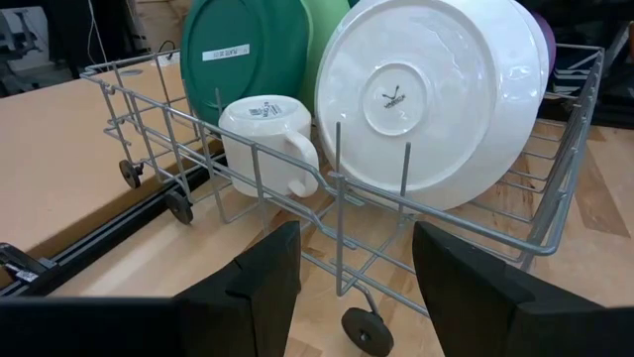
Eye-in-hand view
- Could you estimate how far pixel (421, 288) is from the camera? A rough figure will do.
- 97mm.
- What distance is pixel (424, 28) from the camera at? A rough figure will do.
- 267mm.
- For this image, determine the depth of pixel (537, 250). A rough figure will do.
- 136mm.
